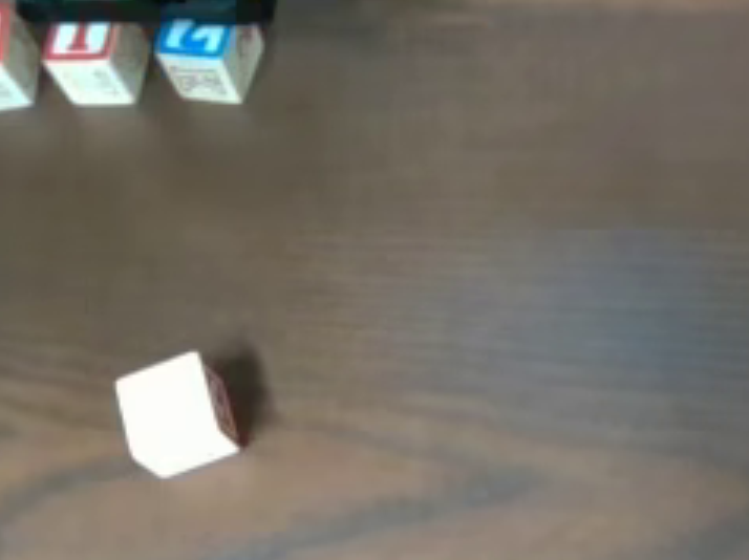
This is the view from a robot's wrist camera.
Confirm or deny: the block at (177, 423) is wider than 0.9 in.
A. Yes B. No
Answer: A. Yes
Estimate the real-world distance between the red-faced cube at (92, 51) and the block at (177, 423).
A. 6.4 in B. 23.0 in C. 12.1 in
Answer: A. 6.4 in
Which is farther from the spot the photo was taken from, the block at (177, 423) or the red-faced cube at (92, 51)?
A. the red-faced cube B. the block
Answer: A. the red-faced cube
